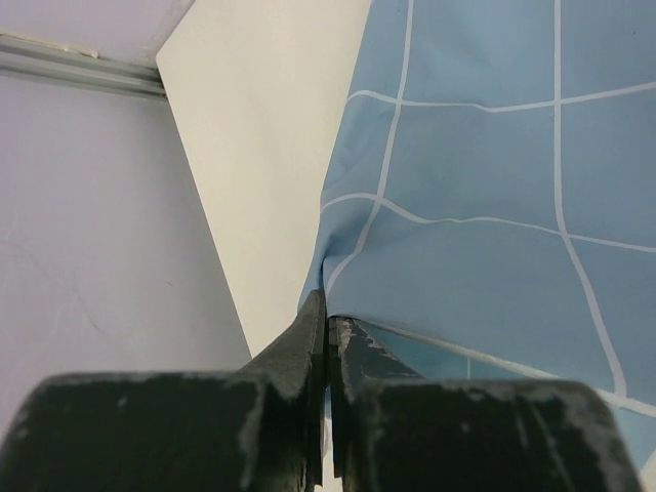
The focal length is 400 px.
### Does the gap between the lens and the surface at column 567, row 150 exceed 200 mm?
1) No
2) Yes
2)

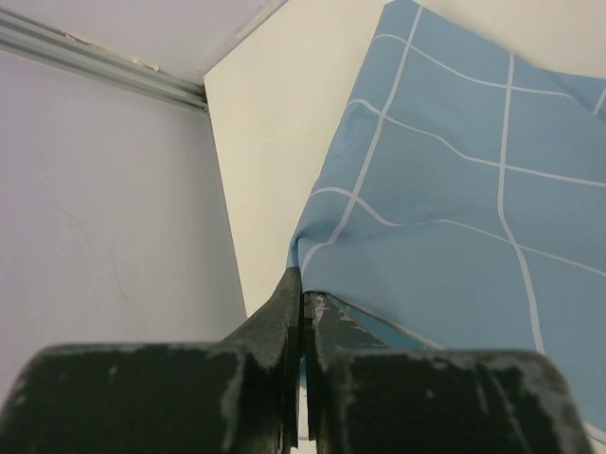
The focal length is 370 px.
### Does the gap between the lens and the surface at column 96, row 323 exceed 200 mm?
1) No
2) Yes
2)

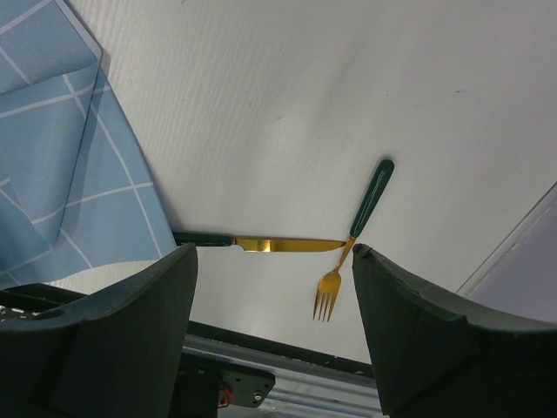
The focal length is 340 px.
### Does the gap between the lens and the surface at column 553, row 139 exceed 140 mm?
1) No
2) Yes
2)

